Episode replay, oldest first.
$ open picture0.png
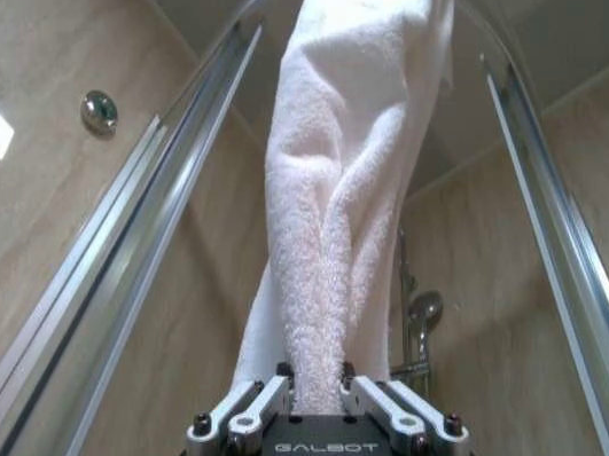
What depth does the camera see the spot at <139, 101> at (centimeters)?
112.7
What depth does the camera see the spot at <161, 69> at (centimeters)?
124.5
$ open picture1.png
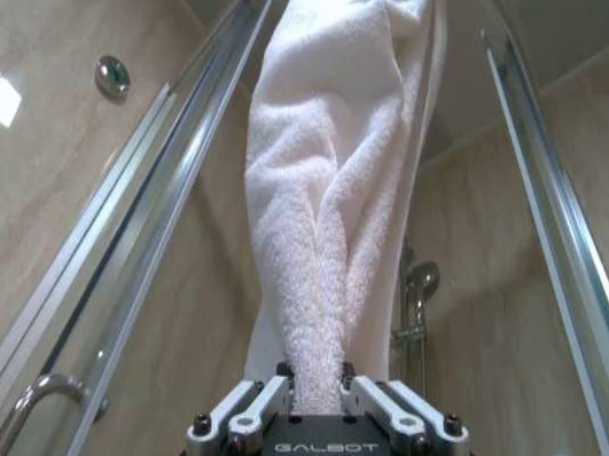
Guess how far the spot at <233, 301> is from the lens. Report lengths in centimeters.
114.9
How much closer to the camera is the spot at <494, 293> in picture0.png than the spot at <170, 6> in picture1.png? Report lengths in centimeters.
23.5
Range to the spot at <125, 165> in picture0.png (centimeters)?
99.6
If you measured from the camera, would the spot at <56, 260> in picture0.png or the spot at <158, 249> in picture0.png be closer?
spot at <158, 249> in picture0.png
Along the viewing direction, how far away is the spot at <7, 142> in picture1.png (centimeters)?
78.4
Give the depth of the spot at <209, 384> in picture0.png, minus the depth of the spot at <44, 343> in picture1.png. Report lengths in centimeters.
32.1
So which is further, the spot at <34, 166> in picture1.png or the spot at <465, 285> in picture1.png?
spot at <465, 285> in picture1.png
